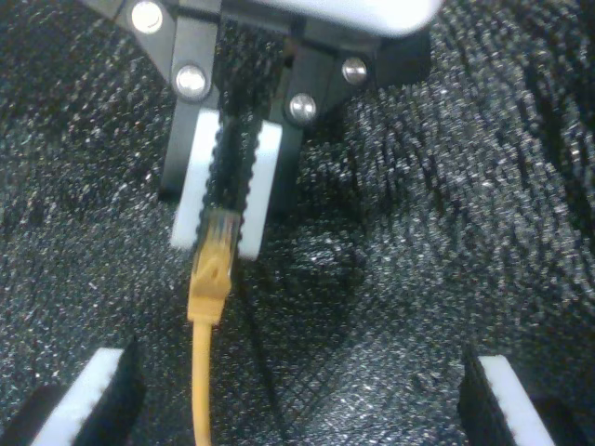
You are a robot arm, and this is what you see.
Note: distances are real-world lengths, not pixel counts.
* **straight-line distance pixel (x=85, y=263) to pixel (x=65, y=123):** 10.5 centimeters
* **measured distance pixel (x=512, y=337) to pixel (x=284, y=413):** 17.1 centimeters
* **pixel (x=343, y=289) depth value:** 41.1 centimeters
